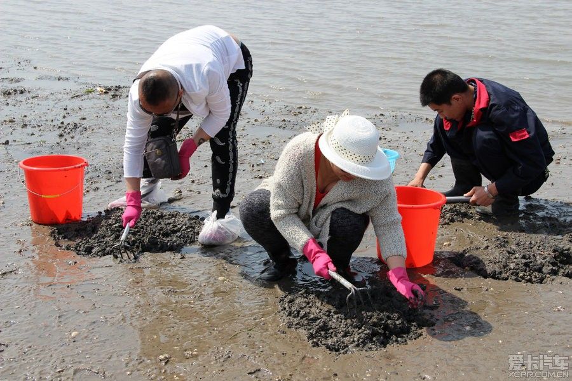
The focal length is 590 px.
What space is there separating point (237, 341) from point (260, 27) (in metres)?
10.2

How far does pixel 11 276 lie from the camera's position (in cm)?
353

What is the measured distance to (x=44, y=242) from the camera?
400cm

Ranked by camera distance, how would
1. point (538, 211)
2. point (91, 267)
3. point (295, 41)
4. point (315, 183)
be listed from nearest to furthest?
point (315, 183)
point (91, 267)
point (538, 211)
point (295, 41)

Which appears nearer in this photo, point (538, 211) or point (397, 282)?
point (397, 282)

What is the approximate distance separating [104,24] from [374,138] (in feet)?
39.1

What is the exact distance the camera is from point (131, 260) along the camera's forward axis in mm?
3752

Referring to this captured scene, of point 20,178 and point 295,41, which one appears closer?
point 20,178

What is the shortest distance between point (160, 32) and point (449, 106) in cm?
940

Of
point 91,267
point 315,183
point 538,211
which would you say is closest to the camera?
point 315,183

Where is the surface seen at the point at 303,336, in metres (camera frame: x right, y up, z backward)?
(0.09, -0.72, -2.92)

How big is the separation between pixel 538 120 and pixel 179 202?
274cm

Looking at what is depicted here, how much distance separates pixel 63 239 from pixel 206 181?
1.45 metres

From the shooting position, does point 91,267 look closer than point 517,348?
No

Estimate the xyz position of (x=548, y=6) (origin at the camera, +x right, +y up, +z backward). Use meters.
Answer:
(5.39, 3.78, -12.19)

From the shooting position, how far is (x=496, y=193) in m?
3.96

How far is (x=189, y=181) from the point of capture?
518 cm

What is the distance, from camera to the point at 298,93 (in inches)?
322

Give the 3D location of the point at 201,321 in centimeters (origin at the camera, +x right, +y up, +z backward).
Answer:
(-44, -68, -307)

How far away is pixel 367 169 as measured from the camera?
277 centimetres

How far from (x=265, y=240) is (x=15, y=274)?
1.53m

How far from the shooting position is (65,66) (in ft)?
32.4

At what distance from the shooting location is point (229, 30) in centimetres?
1210
